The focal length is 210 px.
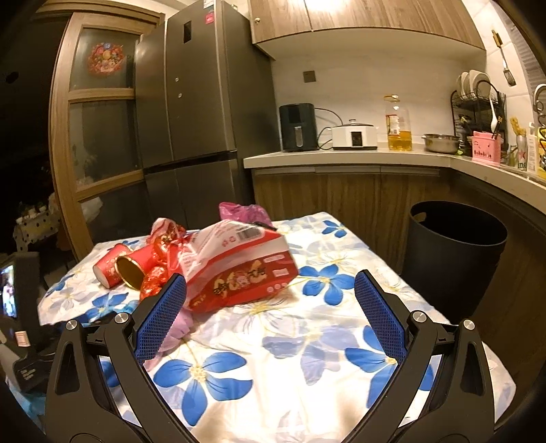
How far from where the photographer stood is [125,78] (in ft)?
3.138

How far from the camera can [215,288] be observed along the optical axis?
0.817ft

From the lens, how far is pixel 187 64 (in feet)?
2.553

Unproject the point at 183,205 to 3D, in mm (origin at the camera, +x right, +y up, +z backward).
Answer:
(-483, 62, -1089)

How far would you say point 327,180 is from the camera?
89.5 cm

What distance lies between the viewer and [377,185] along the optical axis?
2.671ft

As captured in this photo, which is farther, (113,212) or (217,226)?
(113,212)

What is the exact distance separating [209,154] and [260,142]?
0.365m

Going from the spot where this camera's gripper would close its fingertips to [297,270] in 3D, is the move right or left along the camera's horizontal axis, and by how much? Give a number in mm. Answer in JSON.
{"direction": "right", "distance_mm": 31}

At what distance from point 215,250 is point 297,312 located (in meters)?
0.127

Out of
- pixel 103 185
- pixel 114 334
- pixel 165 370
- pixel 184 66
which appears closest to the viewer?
pixel 114 334

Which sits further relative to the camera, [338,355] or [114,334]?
[338,355]

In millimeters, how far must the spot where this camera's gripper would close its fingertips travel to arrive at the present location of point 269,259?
115

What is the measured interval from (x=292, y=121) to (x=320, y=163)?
0.443 m

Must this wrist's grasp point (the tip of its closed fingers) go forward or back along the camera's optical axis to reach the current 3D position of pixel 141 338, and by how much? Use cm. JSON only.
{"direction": "back", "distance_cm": 7.0}

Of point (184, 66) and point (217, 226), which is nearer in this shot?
point (217, 226)

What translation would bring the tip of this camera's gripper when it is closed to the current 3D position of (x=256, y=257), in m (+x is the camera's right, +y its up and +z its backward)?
(-0.018, -0.013, -0.116)

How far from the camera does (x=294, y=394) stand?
140 mm

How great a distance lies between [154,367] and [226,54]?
3.739 feet

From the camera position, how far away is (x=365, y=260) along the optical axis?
1.133 feet

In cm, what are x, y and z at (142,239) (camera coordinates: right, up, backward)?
(-37.4, -6.7, -52.2)

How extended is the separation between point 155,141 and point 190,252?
1.087 m

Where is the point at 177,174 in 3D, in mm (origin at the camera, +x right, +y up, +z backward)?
(-505, 231, -1032)

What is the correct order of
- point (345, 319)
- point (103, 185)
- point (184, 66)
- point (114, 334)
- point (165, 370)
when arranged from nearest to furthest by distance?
1. point (114, 334)
2. point (165, 370)
3. point (345, 319)
4. point (184, 66)
5. point (103, 185)

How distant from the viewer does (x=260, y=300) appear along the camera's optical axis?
26.4cm

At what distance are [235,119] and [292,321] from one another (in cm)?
92.9

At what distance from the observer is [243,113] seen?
0.970 meters
